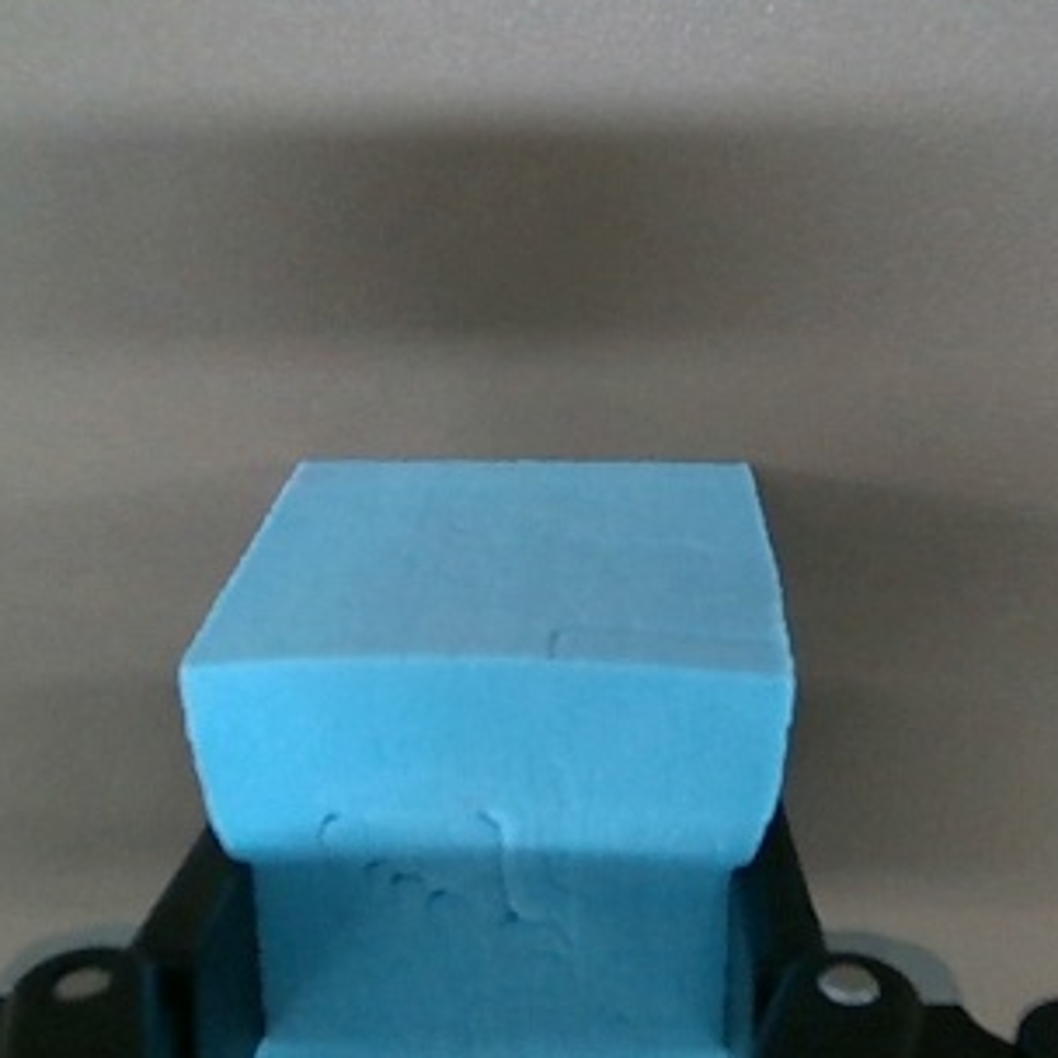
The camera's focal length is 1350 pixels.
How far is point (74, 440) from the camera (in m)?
0.177
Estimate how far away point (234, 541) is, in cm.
18.1
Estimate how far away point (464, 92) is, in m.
0.163
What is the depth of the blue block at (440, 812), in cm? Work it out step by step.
Actual size ≈ 5.5 cm
Edges: (210, 812), (770, 812)
Size in the image = 770 − 210 = 560 px
Distance = focal length × actual size / size in the image = 1350 × 5.5 / 560 = 13.3 cm
